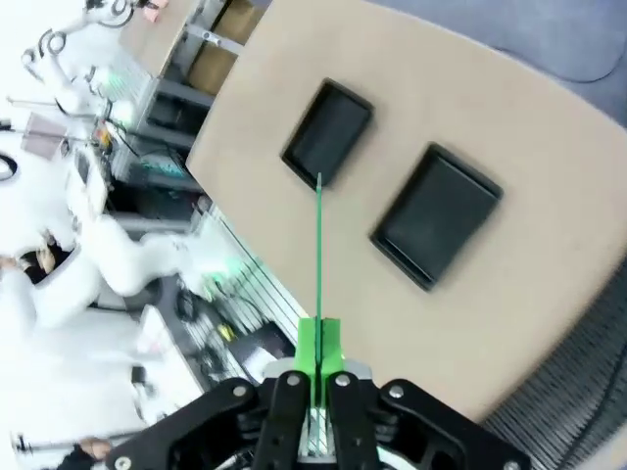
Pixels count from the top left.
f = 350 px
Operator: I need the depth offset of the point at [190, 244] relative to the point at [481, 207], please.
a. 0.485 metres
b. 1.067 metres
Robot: a
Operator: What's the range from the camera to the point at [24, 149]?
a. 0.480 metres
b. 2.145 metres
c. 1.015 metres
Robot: b
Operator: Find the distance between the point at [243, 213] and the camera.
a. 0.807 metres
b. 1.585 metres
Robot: a
